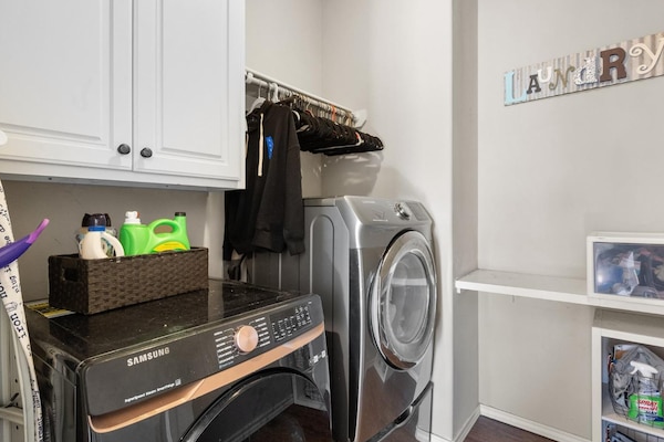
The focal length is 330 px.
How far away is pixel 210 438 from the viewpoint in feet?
2.55

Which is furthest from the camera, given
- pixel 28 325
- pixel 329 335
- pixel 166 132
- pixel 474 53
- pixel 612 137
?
pixel 474 53

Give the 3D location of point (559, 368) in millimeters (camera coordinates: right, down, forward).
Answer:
(1359, 882, 1990)

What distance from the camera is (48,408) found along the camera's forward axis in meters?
0.74

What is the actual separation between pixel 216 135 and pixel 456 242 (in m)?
1.40

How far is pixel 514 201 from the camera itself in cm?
212

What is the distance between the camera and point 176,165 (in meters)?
1.25

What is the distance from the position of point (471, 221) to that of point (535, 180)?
17.4 inches

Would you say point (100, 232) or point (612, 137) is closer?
point (100, 232)

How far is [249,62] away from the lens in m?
2.03

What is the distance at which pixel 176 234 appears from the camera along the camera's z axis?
1.30 metres

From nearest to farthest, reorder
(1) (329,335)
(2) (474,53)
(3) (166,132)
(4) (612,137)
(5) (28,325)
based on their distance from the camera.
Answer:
1. (5) (28,325)
2. (3) (166,132)
3. (1) (329,335)
4. (4) (612,137)
5. (2) (474,53)

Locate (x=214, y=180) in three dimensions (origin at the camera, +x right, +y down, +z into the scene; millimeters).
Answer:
(-492, -169, 1405)

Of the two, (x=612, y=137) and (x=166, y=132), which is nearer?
(x=166, y=132)

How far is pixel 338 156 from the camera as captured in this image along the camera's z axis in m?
2.40

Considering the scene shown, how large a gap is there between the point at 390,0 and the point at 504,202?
4.93 ft

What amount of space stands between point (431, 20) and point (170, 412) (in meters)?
2.20

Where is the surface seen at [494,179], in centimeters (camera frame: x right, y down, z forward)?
(107, -28, 220)

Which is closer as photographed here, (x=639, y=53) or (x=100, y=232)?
(x=100, y=232)

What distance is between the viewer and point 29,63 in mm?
925

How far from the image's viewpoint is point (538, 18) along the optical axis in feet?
6.63

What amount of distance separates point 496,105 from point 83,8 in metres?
2.18

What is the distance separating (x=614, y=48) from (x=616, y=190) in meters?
0.78
